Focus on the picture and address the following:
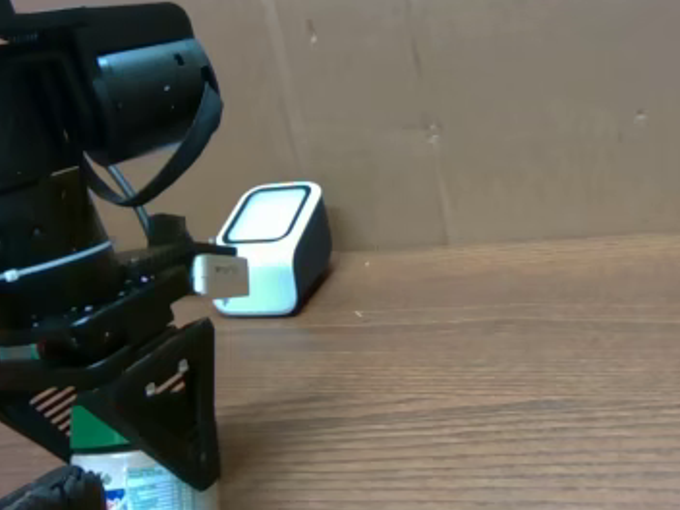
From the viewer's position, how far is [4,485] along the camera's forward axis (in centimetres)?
44.4

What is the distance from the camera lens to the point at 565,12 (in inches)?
20.44

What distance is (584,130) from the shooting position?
55.3cm

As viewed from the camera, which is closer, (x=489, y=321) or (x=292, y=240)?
(x=489, y=321)

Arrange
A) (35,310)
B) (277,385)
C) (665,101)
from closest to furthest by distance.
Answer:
1. (35,310)
2. (277,385)
3. (665,101)

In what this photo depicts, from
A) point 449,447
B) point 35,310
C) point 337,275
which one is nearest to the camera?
point 35,310

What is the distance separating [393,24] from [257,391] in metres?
0.35

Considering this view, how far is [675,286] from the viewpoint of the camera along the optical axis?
1.554 ft

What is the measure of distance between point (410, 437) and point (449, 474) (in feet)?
0.14

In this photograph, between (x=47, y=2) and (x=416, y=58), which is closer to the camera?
(x=416, y=58)

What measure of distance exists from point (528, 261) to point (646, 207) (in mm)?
123

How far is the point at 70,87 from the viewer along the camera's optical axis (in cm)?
27.5

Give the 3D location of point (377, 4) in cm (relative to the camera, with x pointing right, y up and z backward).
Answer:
(3.6, 22.9, -57.9)

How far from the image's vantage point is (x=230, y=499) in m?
0.38

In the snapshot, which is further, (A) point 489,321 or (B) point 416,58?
(B) point 416,58

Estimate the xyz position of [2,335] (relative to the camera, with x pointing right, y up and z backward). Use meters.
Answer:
(-0.141, -0.034, -0.285)

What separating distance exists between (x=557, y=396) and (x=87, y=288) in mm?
279

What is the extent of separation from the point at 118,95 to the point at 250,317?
0.34 meters

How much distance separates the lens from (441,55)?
576 mm

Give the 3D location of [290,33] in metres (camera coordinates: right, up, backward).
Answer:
(-0.045, 0.214, -0.624)

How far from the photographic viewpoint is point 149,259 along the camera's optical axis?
31.6cm

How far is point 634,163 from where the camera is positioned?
548 mm

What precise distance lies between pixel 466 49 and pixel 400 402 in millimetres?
330
